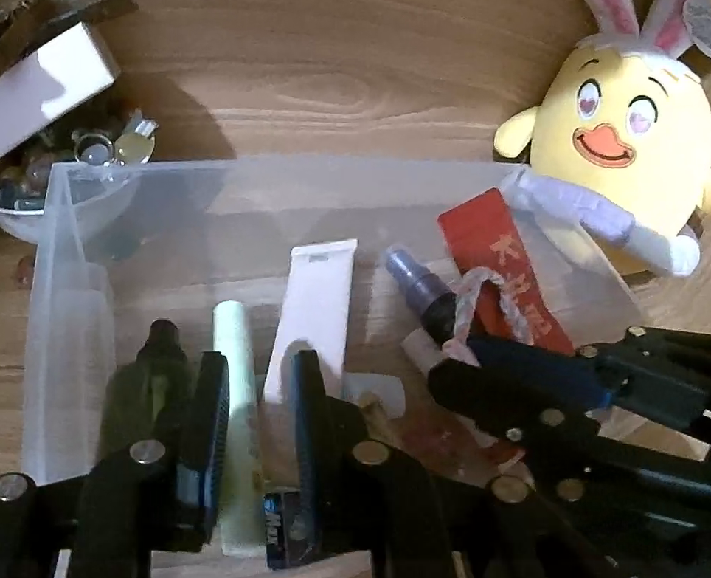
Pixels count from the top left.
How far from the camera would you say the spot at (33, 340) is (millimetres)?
approximately 101 millimetres
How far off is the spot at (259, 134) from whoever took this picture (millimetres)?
approximately 295 millimetres
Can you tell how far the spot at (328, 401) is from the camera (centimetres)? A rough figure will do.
approximately 10 centimetres
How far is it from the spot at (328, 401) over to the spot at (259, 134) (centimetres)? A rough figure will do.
approximately 24 centimetres
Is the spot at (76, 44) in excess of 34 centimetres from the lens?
no
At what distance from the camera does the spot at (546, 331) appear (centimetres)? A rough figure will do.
approximately 22 centimetres
